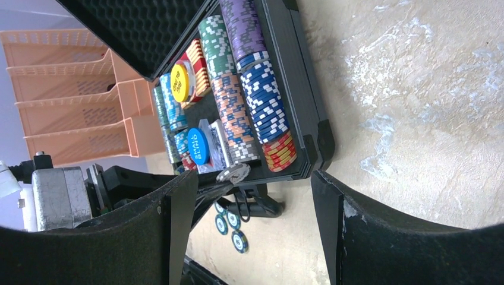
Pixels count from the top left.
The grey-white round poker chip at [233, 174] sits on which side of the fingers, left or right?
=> Left
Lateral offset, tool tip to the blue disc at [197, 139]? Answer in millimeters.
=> 75 mm left
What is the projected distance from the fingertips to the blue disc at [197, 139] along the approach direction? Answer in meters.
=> 0.132 m
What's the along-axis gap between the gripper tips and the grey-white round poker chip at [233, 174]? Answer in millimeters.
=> 70 mm
